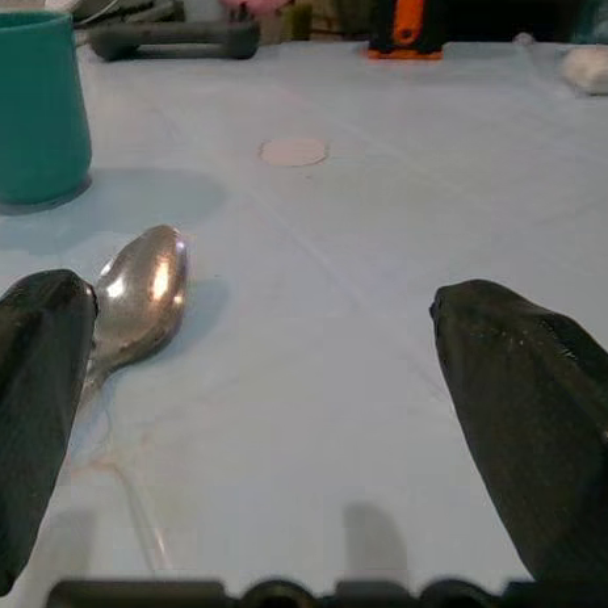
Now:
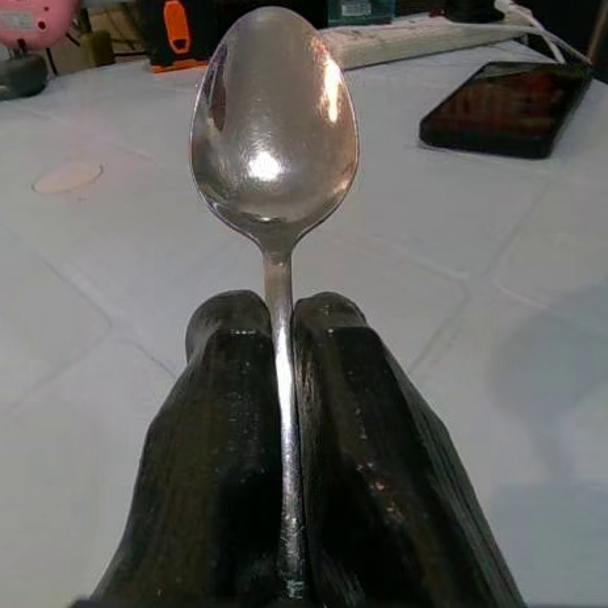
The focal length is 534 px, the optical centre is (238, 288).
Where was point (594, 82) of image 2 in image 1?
out of view
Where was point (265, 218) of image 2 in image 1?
out of view
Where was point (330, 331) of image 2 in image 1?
on the gripper
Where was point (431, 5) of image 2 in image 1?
out of view
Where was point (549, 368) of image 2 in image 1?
out of view
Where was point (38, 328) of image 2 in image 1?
[282, 297]
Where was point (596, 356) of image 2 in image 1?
out of view
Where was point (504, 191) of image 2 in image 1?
out of view
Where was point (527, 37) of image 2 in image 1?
out of view
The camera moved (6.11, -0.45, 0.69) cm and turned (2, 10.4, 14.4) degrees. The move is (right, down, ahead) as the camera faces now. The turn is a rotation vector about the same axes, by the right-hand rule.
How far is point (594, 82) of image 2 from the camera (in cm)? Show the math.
Same point in image 1: out of view, so can't triangulate
Estimated depth ≈ 37.0 cm
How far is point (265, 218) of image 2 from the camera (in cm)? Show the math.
Same point in image 1: out of view, so can't triangulate
Estimated depth ≈ 11.9 cm
